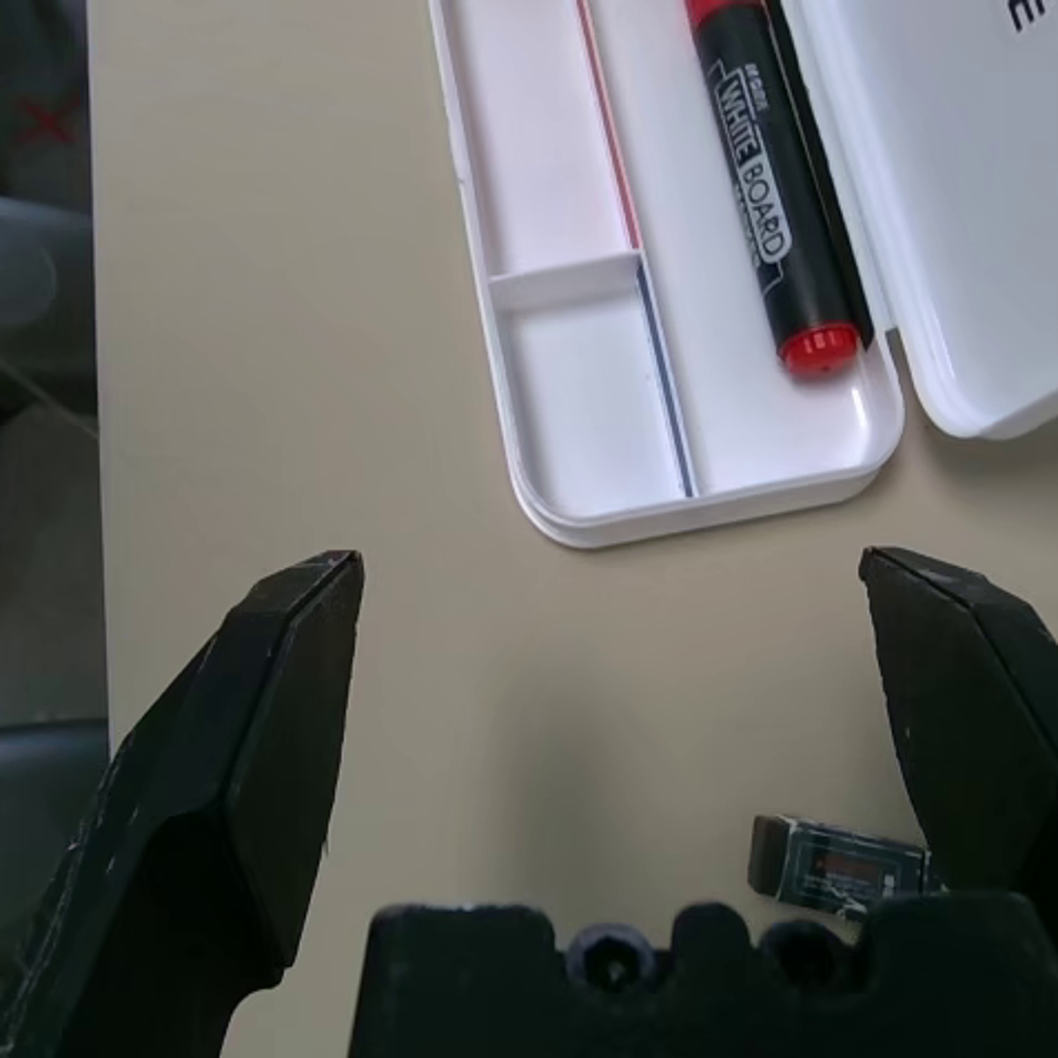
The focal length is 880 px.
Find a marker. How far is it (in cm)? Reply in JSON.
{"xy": [777, 198], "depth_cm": 19.8}
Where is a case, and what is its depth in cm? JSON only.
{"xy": [1050, 167], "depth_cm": 15.6}
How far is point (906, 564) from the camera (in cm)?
11.3
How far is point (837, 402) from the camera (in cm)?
19.7
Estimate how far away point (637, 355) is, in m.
0.204
